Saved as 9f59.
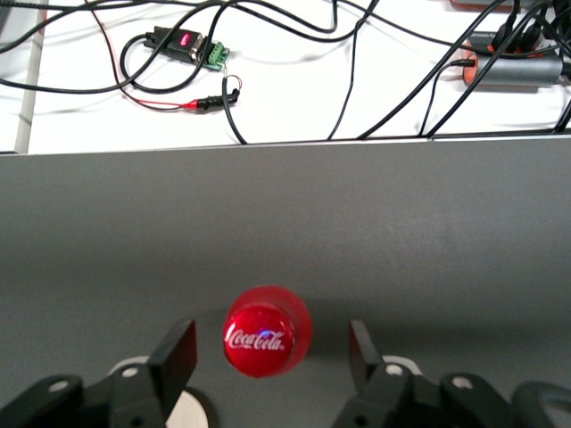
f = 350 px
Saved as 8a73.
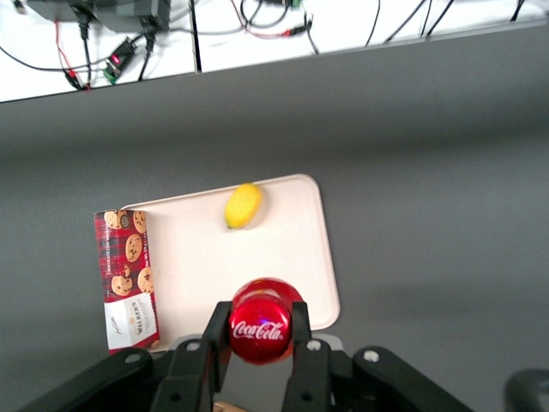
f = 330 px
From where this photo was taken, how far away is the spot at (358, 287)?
56 cm
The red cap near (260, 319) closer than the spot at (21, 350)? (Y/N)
Y
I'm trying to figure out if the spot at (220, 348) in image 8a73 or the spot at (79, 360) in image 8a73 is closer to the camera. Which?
The spot at (220, 348) in image 8a73
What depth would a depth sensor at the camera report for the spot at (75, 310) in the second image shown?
60 cm
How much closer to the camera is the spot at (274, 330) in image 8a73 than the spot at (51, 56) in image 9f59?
25 cm
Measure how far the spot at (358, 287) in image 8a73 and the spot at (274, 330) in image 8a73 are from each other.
47 cm
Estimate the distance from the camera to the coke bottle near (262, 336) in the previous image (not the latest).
15 cm
